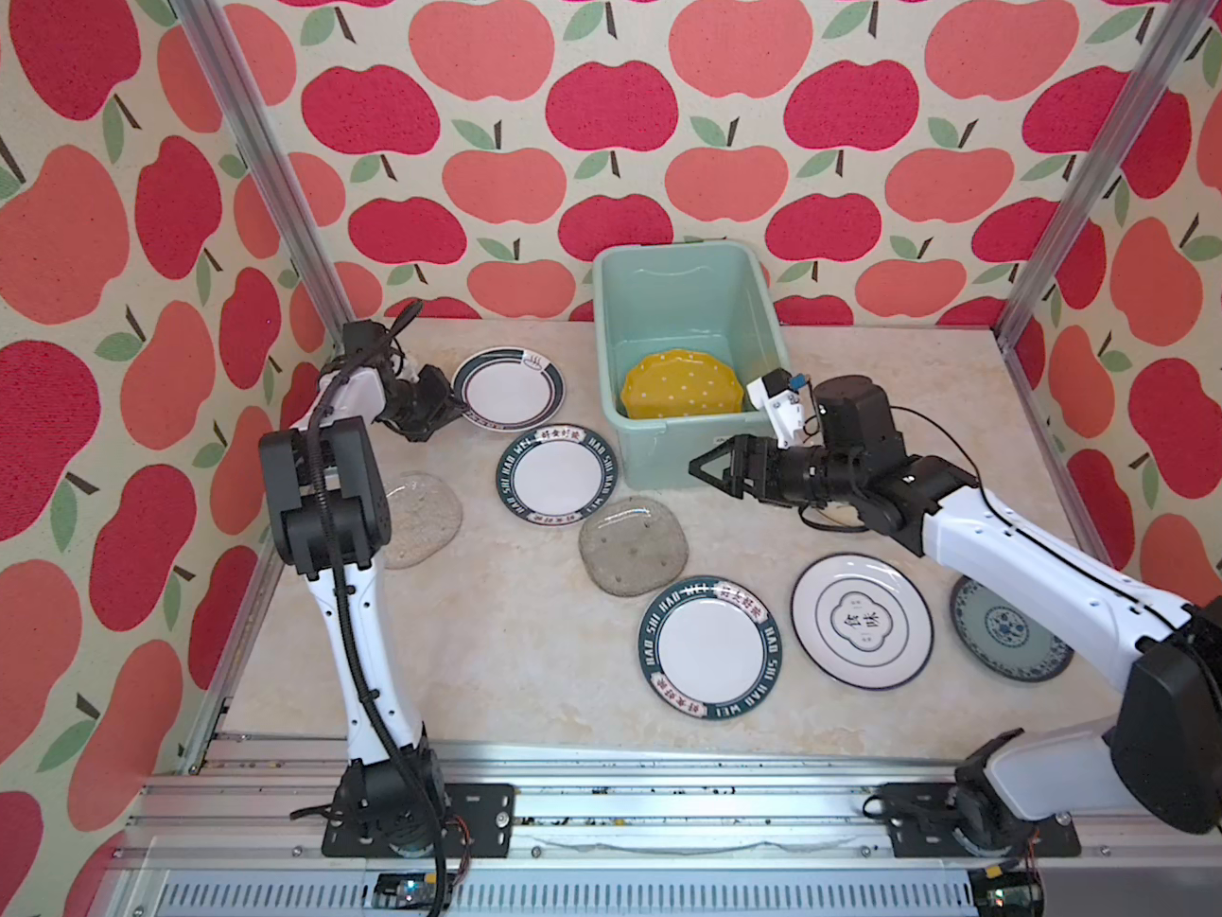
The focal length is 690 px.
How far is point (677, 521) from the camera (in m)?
0.98
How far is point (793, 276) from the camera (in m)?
1.20
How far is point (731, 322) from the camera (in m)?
1.17
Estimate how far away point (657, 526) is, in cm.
99.1
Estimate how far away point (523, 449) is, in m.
1.06
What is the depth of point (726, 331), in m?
1.19
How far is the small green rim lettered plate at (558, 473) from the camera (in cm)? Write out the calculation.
Edges: (497, 473), (618, 473)
Real size ≈ 18.1 cm
Size in pixels = 618 - 497 = 121 px
Distance from the camera = focal length * real size / size in pixels = 690 * 18.1 / 121 = 103.2 cm
